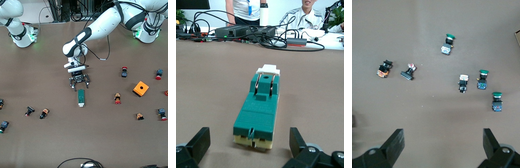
To grasp the green-capped push buttons at column 483, row 79, the jaws have to slide right.
Projected onto the approach axis, the distance from the fingertips to the green-capped push buttons at column 483, row 79 comes to 15.7 in.
